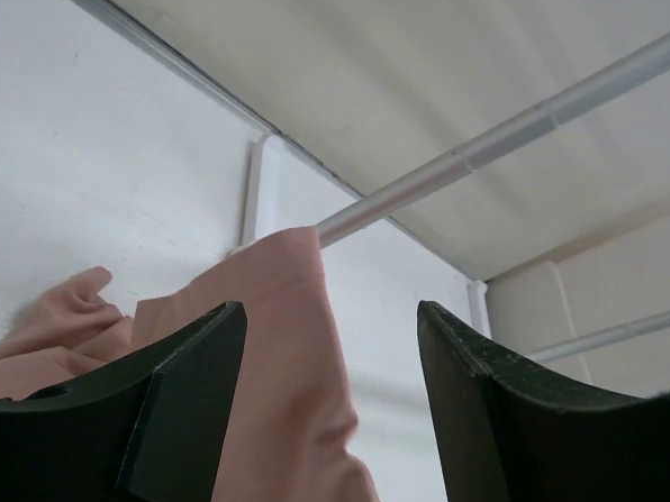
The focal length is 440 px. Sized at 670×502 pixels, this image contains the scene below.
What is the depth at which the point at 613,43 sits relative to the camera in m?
0.523

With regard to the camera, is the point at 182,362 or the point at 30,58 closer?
the point at 182,362

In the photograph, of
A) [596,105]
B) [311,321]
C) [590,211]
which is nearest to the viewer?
[311,321]

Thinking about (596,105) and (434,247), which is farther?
(434,247)

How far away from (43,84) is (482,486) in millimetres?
440

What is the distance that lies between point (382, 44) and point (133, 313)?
0.398 meters

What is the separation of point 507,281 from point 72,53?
87.5 centimetres

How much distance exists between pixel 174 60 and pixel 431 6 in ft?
0.955

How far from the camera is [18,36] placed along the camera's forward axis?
37.4 cm

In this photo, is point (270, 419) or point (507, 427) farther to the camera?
point (270, 419)

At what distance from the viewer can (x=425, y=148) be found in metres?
0.651

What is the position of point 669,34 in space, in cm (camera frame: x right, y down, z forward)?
(19.5, -12.7, 25.2)

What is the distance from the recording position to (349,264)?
609 millimetres

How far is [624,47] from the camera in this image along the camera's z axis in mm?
527

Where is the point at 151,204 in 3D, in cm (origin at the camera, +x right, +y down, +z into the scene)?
(-16.9, -4.2, 40.8)

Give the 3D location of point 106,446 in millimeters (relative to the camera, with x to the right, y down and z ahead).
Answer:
(-35, 30, 66)

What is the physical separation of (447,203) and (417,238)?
0.280 ft

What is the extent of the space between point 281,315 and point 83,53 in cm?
37.1

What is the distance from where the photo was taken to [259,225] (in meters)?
0.478

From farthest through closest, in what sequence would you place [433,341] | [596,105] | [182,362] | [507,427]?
[596,105]
[433,341]
[182,362]
[507,427]

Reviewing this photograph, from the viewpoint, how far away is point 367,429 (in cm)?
50.7

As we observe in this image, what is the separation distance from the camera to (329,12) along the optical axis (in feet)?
1.579

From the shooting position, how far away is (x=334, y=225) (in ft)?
1.270
